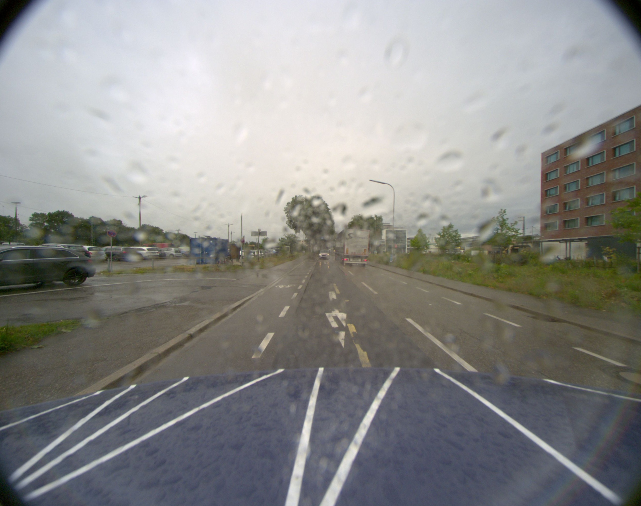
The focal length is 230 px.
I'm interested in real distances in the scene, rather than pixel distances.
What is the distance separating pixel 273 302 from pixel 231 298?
181cm

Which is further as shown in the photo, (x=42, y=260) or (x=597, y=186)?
(x=597, y=186)

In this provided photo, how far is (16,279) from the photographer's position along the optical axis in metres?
7.02

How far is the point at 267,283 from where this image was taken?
470 inches

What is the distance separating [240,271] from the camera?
56.9 feet

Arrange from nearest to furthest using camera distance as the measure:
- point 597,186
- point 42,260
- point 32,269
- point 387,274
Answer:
point 32,269 < point 42,260 < point 387,274 < point 597,186

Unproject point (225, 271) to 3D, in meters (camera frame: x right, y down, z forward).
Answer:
(-7.19, 1.21, 16.75)

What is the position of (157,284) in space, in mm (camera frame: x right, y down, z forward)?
(-7446, 1309, 10181)

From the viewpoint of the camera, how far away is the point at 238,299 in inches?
314

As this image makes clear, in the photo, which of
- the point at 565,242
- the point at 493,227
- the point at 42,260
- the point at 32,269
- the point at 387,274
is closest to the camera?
the point at 32,269

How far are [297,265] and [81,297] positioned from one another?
18.7 meters

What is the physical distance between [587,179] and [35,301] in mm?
57830

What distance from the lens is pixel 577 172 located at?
117ft

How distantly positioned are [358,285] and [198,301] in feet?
21.9

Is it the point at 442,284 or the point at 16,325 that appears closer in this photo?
the point at 16,325

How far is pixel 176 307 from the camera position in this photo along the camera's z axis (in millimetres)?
6546

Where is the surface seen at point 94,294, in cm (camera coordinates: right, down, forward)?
(-788, 136, 781)

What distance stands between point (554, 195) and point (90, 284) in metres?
59.5

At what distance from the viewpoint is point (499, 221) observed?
823 inches

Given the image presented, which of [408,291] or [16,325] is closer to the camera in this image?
[16,325]

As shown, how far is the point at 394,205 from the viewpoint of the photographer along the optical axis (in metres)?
23.8

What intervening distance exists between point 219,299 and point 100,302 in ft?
10.8

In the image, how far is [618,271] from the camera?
481 inches
